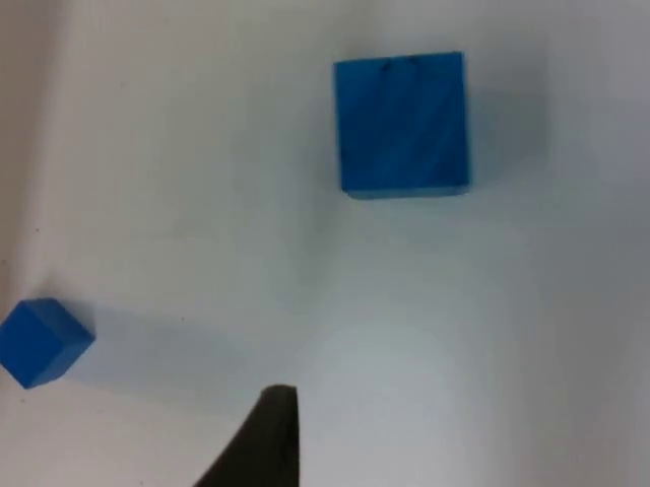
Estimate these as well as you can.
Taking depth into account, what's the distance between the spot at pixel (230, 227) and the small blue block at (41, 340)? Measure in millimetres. 97 millimetres
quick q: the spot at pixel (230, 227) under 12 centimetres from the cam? no
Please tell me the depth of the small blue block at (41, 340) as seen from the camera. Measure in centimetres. 27.8 centimetres
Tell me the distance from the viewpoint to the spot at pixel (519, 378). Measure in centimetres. 27.4 centimetres
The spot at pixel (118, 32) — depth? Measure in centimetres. 30.1 centimetres
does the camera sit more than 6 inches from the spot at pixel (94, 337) yes
